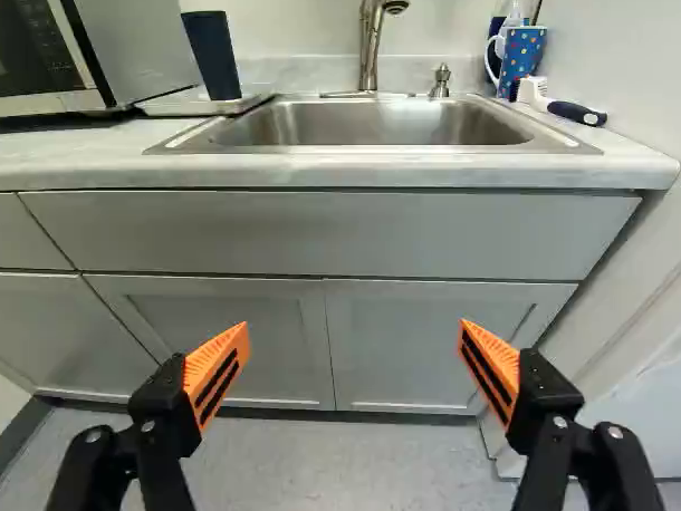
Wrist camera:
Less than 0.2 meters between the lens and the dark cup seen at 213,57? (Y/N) N.
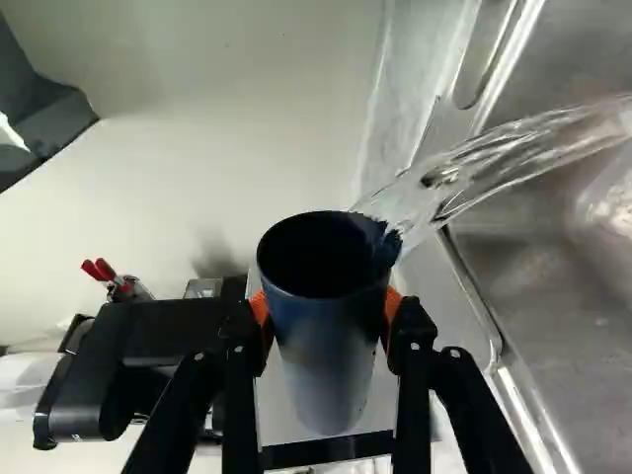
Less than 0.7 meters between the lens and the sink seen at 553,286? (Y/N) Y.
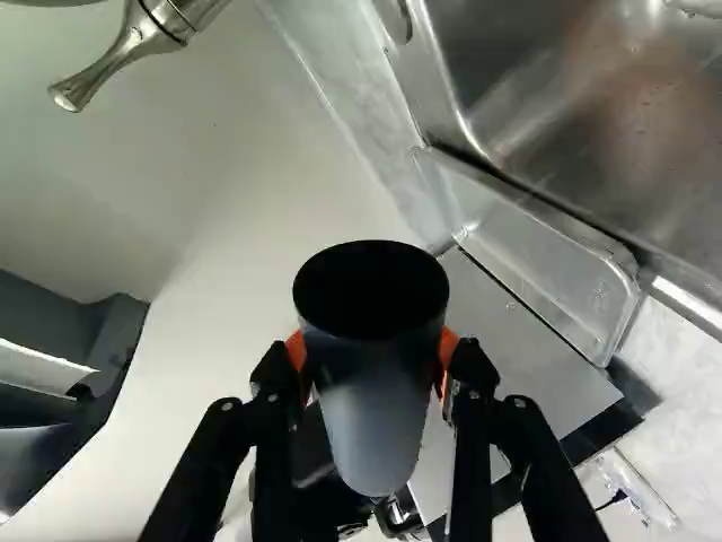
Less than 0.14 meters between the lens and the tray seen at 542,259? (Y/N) N.
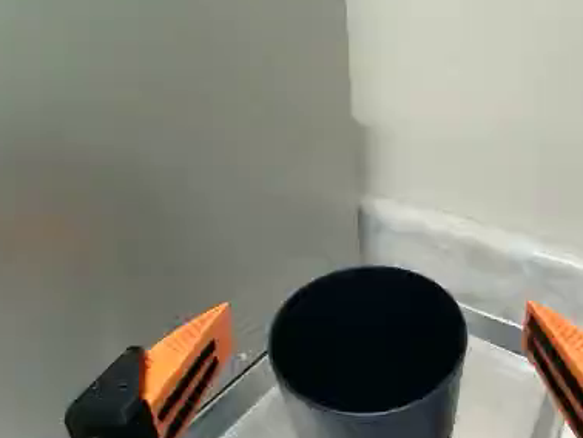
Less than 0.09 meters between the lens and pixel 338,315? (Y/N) N.
